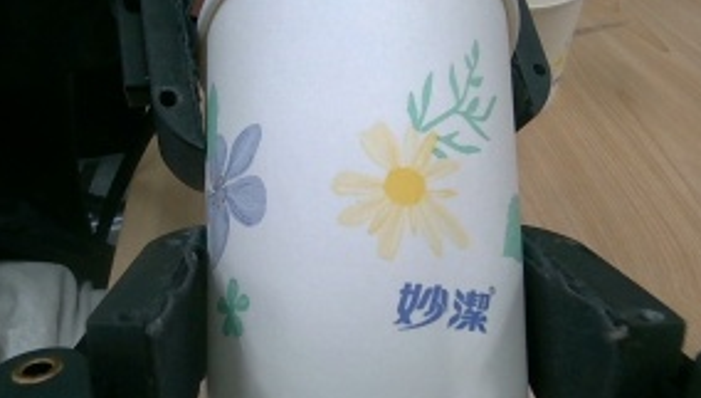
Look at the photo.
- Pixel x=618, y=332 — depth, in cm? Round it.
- Looks like 7 cm.
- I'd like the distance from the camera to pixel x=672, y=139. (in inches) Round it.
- Somewhere near 13 in.
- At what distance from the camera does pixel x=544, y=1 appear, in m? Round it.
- 0.37 m from the camera.
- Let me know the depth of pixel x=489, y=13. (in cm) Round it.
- About 9 cm.
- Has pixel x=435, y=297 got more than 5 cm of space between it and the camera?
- yes
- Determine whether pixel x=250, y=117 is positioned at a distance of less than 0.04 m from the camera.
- no
